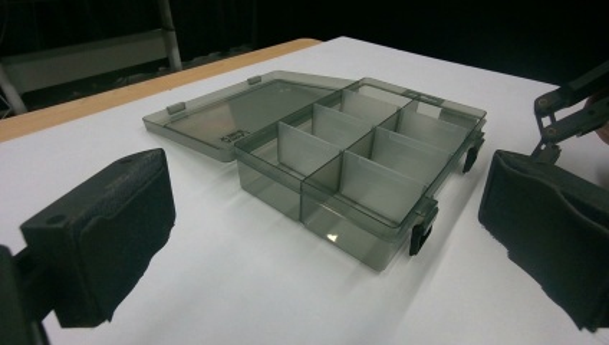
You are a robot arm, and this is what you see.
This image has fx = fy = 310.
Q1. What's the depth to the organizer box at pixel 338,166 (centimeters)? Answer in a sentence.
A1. The estimated depth of the organizer box at pixel 338,166 from the camera is 22.5 centimeters.

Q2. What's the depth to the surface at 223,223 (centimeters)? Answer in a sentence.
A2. The estimated depth of the surface at 223,223 from the camera is 22.0 centimeters.

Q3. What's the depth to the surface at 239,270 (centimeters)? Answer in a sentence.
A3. The estimated depth of the surface at 239,270 from the camera is 19.0 centimeters.

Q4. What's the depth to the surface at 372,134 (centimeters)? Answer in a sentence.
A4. The estimated depth of the surface at 372,134 from the camera is 25.5 centimeters.

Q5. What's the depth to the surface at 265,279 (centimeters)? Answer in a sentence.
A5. The estimated depth of the surface at 265,279 from the camera is 18.6 centimeters.

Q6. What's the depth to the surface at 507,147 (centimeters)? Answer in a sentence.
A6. The estimated depth of the surface at 507,147 from the camera is 32.4 centimeters.

